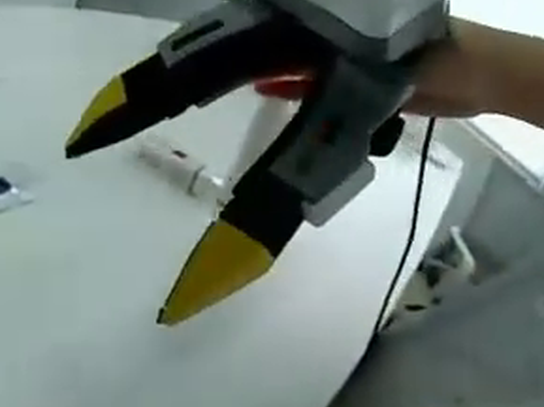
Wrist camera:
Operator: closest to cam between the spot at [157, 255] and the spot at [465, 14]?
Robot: The spot at [157, 255]
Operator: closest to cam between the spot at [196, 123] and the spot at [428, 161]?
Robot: The spot at [196, 123]
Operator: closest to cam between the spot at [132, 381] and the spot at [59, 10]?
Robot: The spot at [132, 381]
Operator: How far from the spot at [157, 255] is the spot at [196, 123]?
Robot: About 32.8 cm
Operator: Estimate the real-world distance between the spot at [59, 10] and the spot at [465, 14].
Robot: About 216.8 cm
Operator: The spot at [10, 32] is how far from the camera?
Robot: About 65.5 cm
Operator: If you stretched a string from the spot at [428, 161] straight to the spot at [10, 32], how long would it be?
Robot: About 125.0 cm
